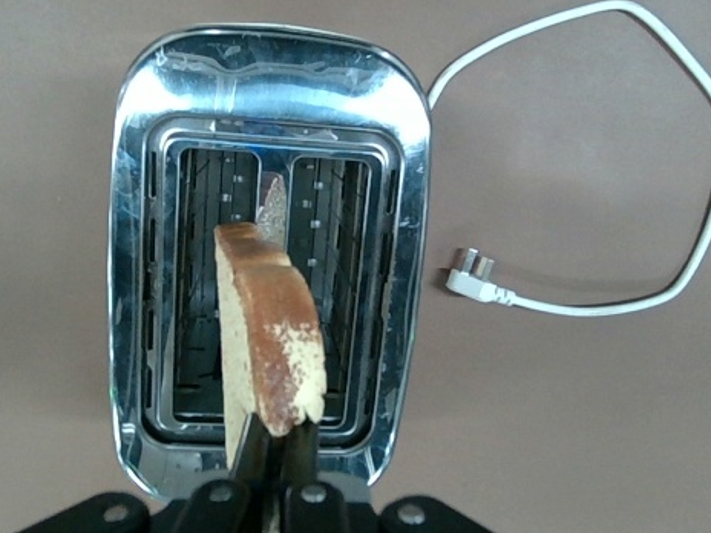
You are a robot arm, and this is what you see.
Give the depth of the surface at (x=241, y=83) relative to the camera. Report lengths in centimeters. 26cm
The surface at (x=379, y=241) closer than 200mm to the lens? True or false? false
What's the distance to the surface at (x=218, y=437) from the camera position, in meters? 0.31m
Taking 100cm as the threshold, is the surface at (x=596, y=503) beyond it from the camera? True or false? false
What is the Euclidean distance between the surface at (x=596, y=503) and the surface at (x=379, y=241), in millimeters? 427mm
